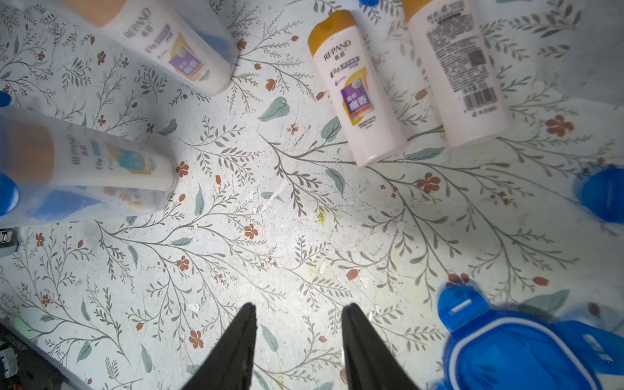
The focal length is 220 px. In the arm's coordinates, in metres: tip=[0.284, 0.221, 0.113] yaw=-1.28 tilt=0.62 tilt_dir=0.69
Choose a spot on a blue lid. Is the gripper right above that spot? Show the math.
Blue lid: pixel (519, 348)
Going straight down, the gripper lands at: (334, 265)
Error right in the image ≈ 0.129 m
Error up in the image ≈ -0.045 m
Image right, in the arm's axes = (cos(yaw), sin(yaw)) = (cos(-1.28), sin(-1.28)) = (0.287, -0.958)
Image up, in the arm's axes = (-sin(yaw), cos(yaw)) = (0.958, 0.287)
Move = error right × image right + error up × image up = 0.129 × (0.287, -0.958) + (-0.045) × (0.958, 0.287) = (-0.006, -0.136) m
Target = tip + move = (0.284, 0.221) + (-0.006, -0.136) = (0.278, 0.085) m
Length of the move = √((-0.006)² + (-0.136)²) = 0.136 m
Lined up (within 0.02 m)? 0.136 ≥ 0.02, so no
